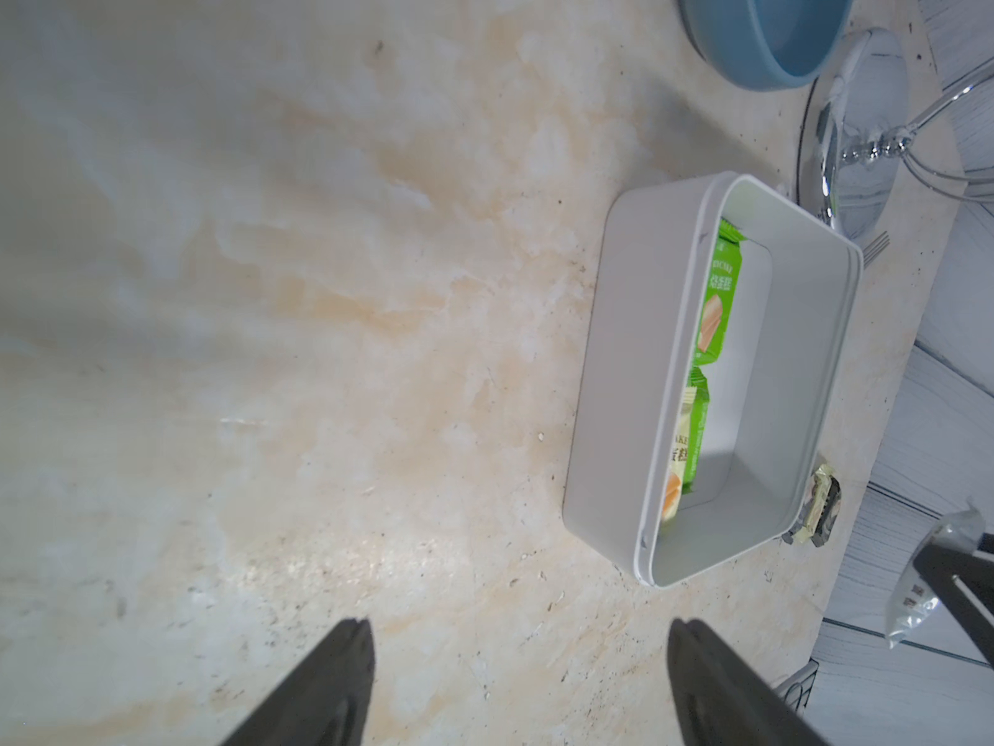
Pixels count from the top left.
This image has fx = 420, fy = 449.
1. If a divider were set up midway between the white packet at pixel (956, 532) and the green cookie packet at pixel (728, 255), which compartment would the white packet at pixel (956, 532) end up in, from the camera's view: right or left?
right
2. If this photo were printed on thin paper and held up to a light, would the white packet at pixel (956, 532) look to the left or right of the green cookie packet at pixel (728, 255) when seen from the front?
right
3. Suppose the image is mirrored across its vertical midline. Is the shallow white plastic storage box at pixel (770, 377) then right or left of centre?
left
